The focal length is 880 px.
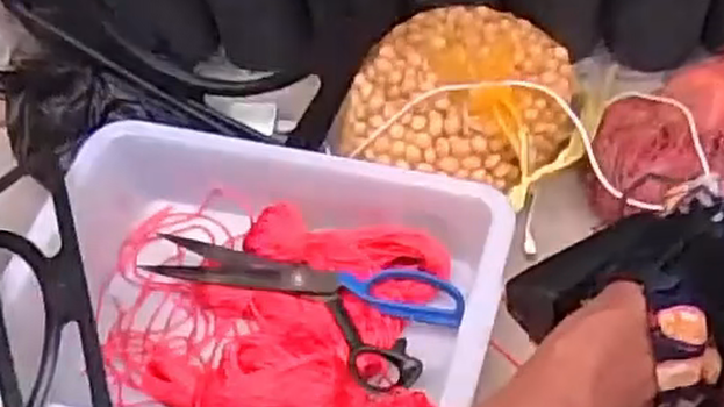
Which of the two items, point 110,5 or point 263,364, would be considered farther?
point 110,5

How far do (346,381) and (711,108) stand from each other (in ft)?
1.402

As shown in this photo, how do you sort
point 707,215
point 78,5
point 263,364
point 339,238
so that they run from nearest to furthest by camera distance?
point 707,215
point 263,364
point 339,238
point 78,5

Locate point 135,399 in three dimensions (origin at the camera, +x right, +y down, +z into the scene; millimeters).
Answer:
(-207, 180, 814)

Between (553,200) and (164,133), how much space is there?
0.387 meters

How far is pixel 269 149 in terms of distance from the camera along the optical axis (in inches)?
33.45

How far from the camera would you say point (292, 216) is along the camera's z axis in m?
0.867

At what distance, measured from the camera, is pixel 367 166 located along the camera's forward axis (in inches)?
32.13

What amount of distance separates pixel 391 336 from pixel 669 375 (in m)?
0.494

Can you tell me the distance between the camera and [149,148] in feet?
2.825

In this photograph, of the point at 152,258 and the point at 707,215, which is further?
the point at 152,258

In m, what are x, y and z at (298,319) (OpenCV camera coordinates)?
(-0.057, 0.104, 0.793)

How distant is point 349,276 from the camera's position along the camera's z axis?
806mm

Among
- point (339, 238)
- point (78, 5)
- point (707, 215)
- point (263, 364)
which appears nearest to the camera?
point (707, 215)

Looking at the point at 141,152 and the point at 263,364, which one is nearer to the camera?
the point at 263,364

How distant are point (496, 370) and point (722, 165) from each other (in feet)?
0.929

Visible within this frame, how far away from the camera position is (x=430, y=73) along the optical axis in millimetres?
843

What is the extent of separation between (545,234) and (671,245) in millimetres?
570

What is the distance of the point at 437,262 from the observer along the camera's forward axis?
820mm

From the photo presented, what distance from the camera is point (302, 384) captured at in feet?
2.405

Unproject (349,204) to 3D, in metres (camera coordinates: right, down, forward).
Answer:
(-0.012, 0.001, 0.832)

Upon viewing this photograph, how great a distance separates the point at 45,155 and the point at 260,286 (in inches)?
11.01

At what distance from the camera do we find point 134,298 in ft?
2.860
